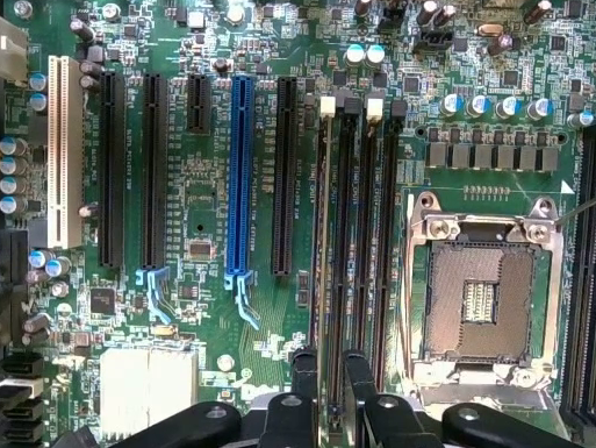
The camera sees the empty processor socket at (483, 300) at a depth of 8.6 in.
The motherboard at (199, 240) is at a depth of 8.6 in.
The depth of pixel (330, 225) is 8.5 in.
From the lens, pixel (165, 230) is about 8.6 in away.
